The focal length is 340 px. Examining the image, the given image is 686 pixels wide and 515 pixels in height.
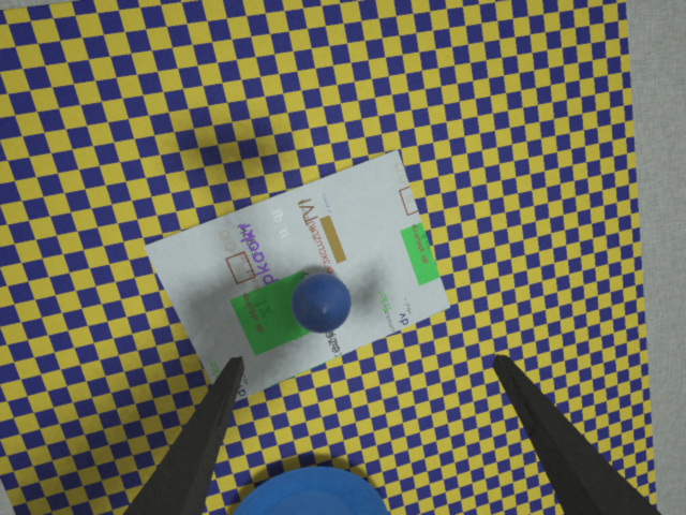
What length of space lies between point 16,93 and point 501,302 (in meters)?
0.391

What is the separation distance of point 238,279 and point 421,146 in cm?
17.6

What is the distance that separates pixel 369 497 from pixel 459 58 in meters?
0.367

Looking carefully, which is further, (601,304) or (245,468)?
(601,304)

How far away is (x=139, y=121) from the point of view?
235 mm

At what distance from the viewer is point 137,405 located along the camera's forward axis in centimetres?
26.0

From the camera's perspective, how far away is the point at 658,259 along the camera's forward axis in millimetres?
1139

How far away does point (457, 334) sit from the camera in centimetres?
29.5

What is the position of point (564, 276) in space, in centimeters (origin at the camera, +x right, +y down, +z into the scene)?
(20.0, 1.7, 30.4)

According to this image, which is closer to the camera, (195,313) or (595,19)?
(195,313)

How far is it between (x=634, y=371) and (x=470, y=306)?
19.2cm

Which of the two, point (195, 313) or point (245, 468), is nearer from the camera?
point (195, 313)

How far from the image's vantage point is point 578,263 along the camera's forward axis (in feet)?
1.000

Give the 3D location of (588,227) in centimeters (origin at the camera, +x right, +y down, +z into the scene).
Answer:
(22.0, -2.6, 30.2)

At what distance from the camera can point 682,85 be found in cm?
106.7

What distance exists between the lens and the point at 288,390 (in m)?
0.278

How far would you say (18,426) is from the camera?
249mm
